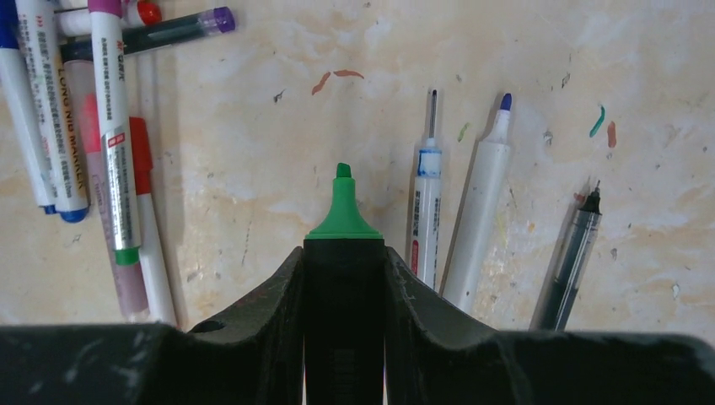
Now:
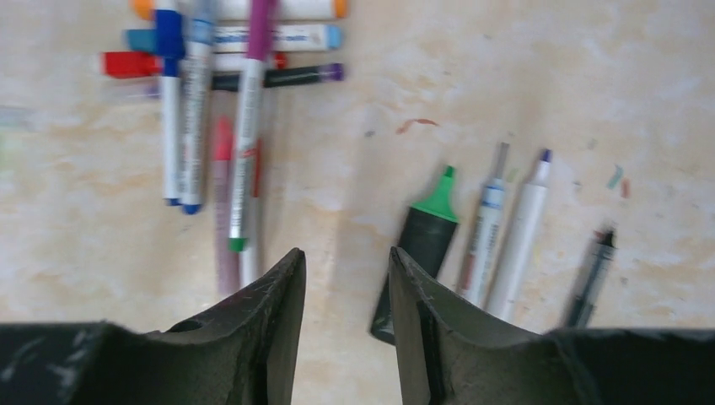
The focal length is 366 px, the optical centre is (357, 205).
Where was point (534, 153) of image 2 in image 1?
[489, 100]
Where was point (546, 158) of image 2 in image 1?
[506, 105]
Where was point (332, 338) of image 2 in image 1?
hidden
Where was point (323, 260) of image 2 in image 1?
[243, 261]
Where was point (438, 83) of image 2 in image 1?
[357, 20]
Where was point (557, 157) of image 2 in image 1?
[520, 102]
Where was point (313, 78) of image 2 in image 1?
[194, 31]
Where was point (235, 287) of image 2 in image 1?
[142, 303]
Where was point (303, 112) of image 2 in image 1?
[191, 79]
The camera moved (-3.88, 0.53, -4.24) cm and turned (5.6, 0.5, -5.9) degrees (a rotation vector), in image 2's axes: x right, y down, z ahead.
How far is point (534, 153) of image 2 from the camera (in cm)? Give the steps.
Match in image 1: (489, 100)
Lens distortion: small
Corrected for the turn = (489, 100) rotated by (-5.6, -0.5, 5.9) degrees = (491, 151)
Shift in x = 491 − 534 = -43 px
Pixels from centre = 491 − 357 = 134 px
Depth = (focal length × move right − pixels from centre × move ahead) ÷ shift = (366 × (-3.88) − 134 × (-4.24)) ÷ (-43) = (-1420.08 − (-568.16)) ÷ (-43) = -851.92 ÷ (-43) = 19.8 cm
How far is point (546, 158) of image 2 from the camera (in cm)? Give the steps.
Match in image 1: (506, 105)
Lens distortion: small
Corrected for the turn = (506, 105) rotated by (-5.6, -0.5, 5.9) degrees = (507, 158)
Shift in x = 507 − 546 = -39 px
Pixels from centre = 507 − 357 = 150 px
Depth = (focal length × move right − pixels from centre × move ahead) ÷ shift = (366 × (-3.88) − 150 × (-4.24)) ÷ (-39) = (-1420.08 − (-636)) ÷ (-39) = -784.08 ÷ (-39) = 20.1 cm
